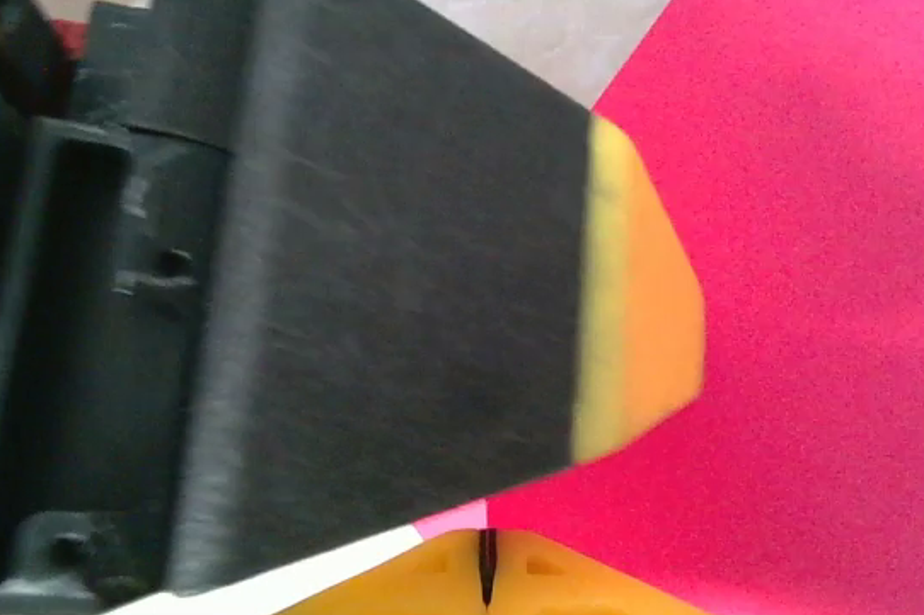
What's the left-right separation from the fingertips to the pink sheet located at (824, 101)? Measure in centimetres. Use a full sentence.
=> The TCP must translate sideways to align with the pink sheet located at (824, 101), by 6.3 cm to the right.
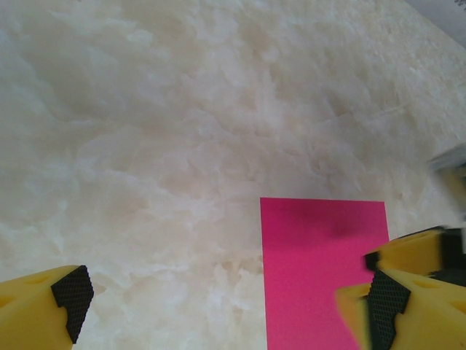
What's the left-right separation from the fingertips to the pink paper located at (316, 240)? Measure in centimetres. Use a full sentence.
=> The TCP must translate sideways to align with the pink paper, by 8.5 cm to the right.
